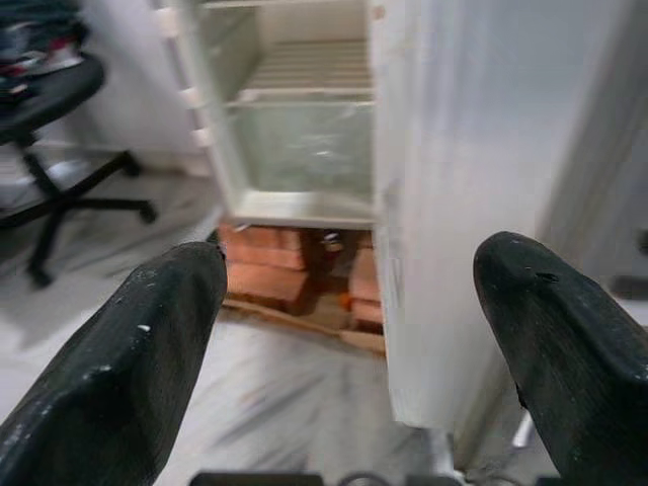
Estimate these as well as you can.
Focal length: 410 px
1. Tell me which of the bricks at <269, 273> and the surface at <312, 430> sits nearer to the lens. Format: JSON
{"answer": "surface at <312, 430>"}
2. Tell me which of the surface at <167, 33> and the surface at <272, 335> sits nearer to the lens. Format: JSON
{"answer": "surface at <167, 33>"}
3. Tell me which of the surface at <323, 320> and the surface at <581, 408> sits nearer to the lens. Format: JSON
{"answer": "surface at <581, 408>"}
4. Tell me which of the surface at <207, 324> and the surface at <340, 162> sits nearer to the lens. Format: JSON
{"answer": "surface at <207, 324>"}
5. Distance from the bricks at <269, 273> to the surface at <323, 320> (centimeters)? Round it. Format: JSON
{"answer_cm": 17}
6. Can you measure the surface at <207, 324> to the surface at <272, 335> (centimeters)? Round it. Format: JSON
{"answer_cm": 87}
